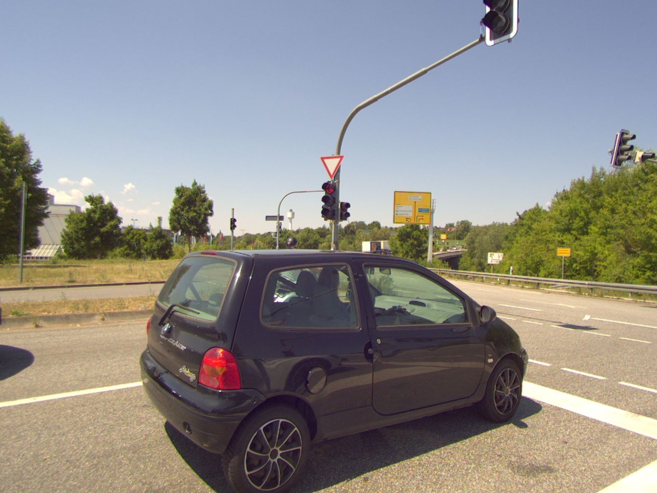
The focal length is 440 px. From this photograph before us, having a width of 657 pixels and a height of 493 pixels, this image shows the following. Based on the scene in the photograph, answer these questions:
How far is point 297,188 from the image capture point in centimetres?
3409

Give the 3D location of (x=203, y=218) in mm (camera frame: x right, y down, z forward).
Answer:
(-12685, -2756, 44101)

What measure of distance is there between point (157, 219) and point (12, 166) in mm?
30009

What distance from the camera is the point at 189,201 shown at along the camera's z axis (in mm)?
43932

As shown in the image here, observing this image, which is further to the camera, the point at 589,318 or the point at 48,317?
the point at 589,318

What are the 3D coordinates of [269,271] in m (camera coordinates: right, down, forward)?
(-0.37, 0.15, 2.75)

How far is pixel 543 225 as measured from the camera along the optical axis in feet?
155

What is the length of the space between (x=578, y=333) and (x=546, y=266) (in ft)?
115

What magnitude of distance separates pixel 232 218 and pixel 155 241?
3286 cm

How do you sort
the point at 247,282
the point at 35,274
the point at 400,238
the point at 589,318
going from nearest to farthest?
the point at 247,282
the point at 589,318
the point at 35,274
the point at 400,238

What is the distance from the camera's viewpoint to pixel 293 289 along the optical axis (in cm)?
408

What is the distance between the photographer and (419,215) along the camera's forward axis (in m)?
50.3

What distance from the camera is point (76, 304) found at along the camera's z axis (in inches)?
310

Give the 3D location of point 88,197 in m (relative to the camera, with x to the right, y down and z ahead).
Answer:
(-22.24, -4.32, 40.00)

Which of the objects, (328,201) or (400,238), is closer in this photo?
(328,201)

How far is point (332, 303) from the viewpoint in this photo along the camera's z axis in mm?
3978

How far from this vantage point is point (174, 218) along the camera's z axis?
4383 cm

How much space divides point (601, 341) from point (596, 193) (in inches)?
1526

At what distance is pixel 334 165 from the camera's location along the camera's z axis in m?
14.2

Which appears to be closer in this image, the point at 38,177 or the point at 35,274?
the point at 35,274

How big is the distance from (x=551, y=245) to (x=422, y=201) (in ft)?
46.0

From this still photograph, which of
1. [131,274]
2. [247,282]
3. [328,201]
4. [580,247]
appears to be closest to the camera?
[247,282]

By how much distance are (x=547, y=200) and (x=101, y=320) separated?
165 feet
